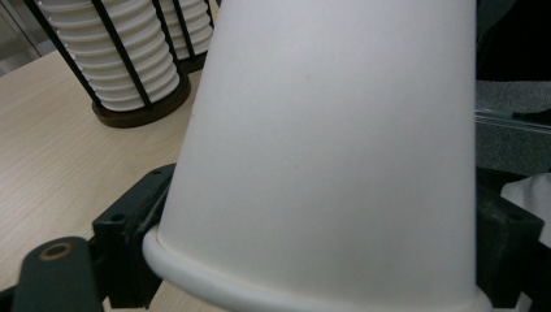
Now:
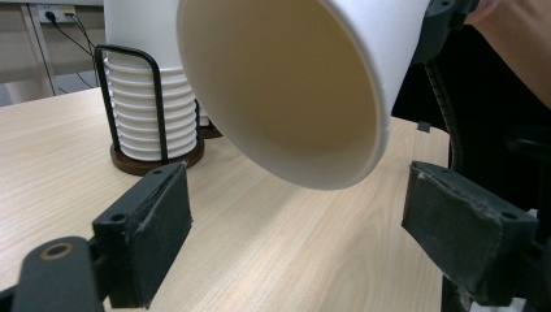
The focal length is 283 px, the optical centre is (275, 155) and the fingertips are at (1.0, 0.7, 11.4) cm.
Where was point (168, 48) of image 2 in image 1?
out of view
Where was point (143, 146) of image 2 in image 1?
[121, 95]
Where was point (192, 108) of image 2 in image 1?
[162, 38]
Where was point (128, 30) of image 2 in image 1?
out of view
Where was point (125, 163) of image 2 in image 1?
[110, 117]
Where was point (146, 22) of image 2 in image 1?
out of view
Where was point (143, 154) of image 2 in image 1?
[124, 103]
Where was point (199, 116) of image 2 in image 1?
[173, 47]
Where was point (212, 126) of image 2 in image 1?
[194, 57]
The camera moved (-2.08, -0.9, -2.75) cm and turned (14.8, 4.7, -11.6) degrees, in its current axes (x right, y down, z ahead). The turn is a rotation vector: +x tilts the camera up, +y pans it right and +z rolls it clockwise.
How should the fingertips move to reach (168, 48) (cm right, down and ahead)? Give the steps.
In image 1: out of view, so can't triangulate
Depth by eye ≈ 24.3 cm
Right of the camera ≈ -9.3 cm
Down from the camera ≈ -9.3 cm
From the fingertips = (right, down, depth) - fingertips = (-9.3, -9.3, 24.3) - (1.0, 0.7, 11.4) = (-10.3, -10.0, 12.9) cm
Between the fingers? no
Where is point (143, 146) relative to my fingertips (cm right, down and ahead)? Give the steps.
In image 1: (121, 95)
Lens distortion: small
Without the rotation = (121, 95) rotated by (-14.8, -4.7, 11.6) degrees = (104, 135)
Shift in x = 104 - 143 = -39 px
Pixels from centre = 104 - 275 = -171 px
Depth = (focal length · move right - pixels from centre · move ahead) / shift = (283 · (-2.08) - (-171) · (-2.75)) / (-39) = (-588.64 - 470.25) / (-39) = -1058.89 / (-39) = 27.2 cm
Right of the camera = (x - centre x) · depth / focal length = (143 - 275) · 27.2 / 283 = -12.7 cm
Down from the camera = (y - centre y) · depth / focal length = (146 - 155) · 27.2 / 283 = -0.9 cm
From the fingertips = (right, down, depth) - fingertips = (-12.7, -0.9, 27.2) - (1.0, 0.7, 11.4) = (-13.7, -1.6, 15.8) cm
Between the fingers? no
